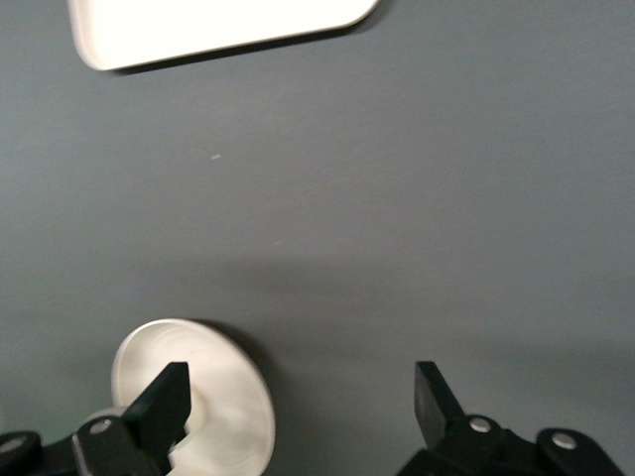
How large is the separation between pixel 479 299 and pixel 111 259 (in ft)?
1.269

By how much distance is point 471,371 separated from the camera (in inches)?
12.71

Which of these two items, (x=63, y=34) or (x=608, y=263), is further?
(x=63, y=34)

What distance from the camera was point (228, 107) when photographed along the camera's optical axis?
0.352 m

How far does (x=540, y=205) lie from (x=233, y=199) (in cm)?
26.0

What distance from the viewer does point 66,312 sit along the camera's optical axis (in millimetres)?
473

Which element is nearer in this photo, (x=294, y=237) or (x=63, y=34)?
(x=294, y=237)

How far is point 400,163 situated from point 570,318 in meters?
0.177

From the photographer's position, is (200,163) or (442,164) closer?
(442,164)

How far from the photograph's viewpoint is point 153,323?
0.395 meters

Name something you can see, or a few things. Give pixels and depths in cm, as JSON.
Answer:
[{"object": "plate", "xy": [228, 387], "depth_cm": 40.4}]

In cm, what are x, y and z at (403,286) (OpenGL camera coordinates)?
(7.1, -4.0, -32.8)

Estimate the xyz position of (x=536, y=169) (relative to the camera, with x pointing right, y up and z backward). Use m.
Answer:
(0.159, 0.052, -0.280)

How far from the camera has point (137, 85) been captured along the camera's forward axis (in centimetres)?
38.0

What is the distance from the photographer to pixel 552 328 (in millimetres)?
296

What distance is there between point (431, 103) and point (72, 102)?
37.2 centimetres

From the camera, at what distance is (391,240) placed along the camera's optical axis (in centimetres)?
32.5

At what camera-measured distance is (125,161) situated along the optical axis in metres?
0.401
